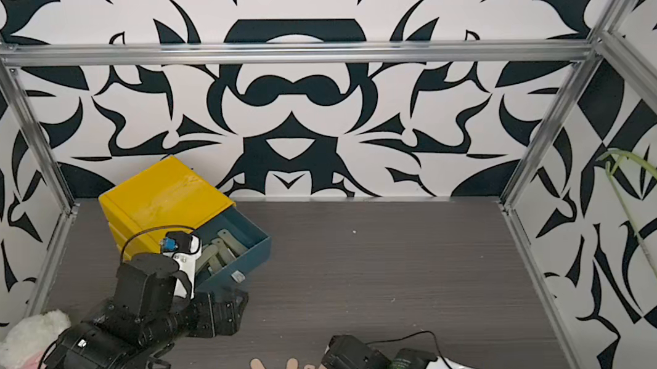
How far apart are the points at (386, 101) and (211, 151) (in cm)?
42.9
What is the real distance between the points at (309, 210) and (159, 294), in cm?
78.5
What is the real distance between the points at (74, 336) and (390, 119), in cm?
86.5
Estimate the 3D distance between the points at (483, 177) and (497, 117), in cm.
17.5
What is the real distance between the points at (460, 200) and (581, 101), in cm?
35.2
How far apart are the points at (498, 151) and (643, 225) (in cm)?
40.3
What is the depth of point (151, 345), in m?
0.550
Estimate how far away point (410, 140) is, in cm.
114.0
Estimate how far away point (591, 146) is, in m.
0.949
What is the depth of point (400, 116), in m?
1.087
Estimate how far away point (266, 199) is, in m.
1.274
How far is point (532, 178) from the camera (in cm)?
118.3
